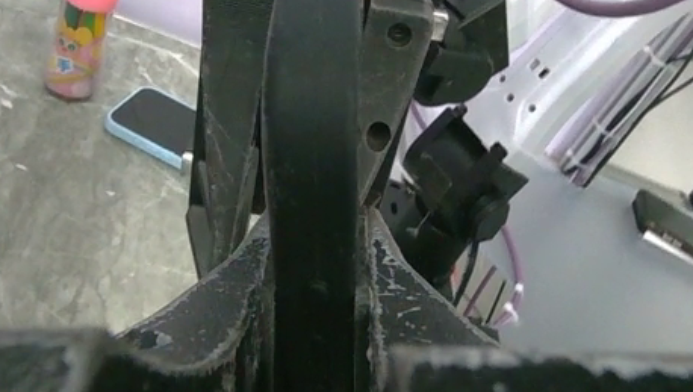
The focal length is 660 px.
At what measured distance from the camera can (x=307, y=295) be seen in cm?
7.8

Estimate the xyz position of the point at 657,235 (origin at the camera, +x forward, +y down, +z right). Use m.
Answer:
(0.805, 0.048, 0.385)

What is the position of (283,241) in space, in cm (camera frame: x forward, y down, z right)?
(7.6, 0.5, -0.7)

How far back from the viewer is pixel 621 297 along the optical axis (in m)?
0.696

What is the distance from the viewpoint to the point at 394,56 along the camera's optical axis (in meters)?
0.205

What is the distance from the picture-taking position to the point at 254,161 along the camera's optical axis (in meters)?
0.206

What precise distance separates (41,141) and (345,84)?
0.509 metres

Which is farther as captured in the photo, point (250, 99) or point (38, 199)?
point (38, 199)

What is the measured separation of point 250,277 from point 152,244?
1.362ft

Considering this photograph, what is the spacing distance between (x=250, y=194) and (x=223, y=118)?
25 millimetres

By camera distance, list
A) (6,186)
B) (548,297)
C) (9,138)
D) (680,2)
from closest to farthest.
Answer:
(680,2) < (6,186) < (9,138) < (548,297)

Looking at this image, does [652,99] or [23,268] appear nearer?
[23,268]

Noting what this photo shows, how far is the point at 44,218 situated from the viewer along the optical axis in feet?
1.543

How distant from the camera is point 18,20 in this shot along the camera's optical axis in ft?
2.035

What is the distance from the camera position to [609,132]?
0.803 metres

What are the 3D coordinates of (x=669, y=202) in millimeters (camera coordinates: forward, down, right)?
(914, 8, 456)

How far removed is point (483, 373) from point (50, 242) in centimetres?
47.4

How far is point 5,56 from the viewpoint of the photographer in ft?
1.886

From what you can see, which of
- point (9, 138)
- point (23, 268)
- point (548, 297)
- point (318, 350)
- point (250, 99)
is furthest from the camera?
point (548, 297)

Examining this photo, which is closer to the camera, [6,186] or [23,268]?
[23,268]

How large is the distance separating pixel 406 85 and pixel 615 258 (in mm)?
621

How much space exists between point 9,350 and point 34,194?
1.617 ft

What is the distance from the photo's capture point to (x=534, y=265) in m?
0.671
